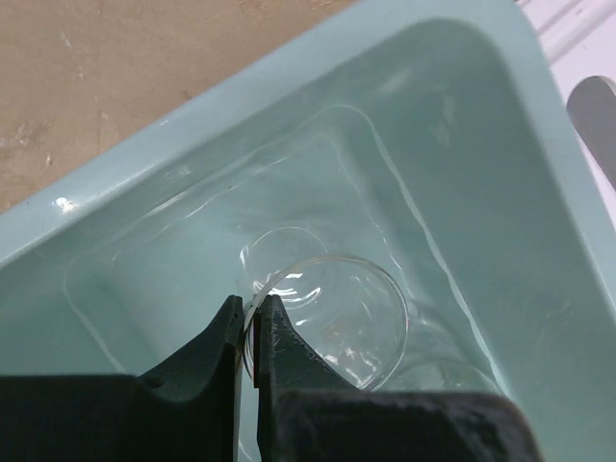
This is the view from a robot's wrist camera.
Input: What's the range from the camera to pixel 447,211, in mm?
Output: Approximately 198 mm
Input: At what distance from the camera does pixel 47,194 appear, in mm?
Output: Approximately 98 mm
Input: depth of pixel 335,261 relative to pixel 580,418, how much more
I need it in mm.
Output: Approximately 71 mm
Input: For this image, determine the depth of pixel 580,273. I need it in mm.
Output: Approximately 135 mm
